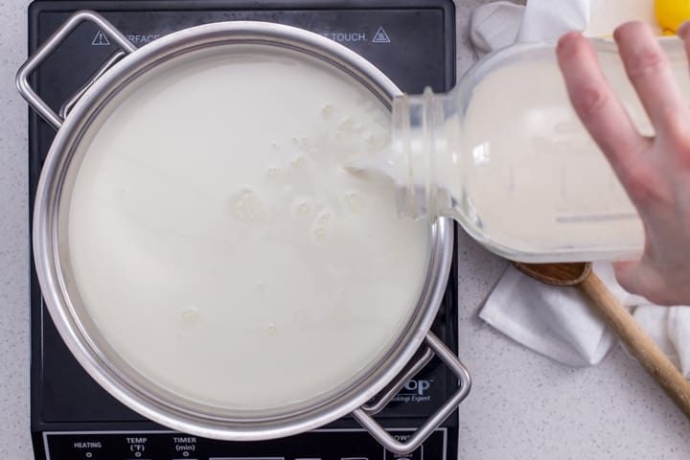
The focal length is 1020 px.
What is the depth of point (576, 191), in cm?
65.2
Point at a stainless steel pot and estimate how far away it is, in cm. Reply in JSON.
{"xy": [79, 318], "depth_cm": 71.0}
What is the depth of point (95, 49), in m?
0.750
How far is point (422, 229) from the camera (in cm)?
70.1
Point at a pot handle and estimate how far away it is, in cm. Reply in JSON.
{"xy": [430, 420], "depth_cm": 69.1}
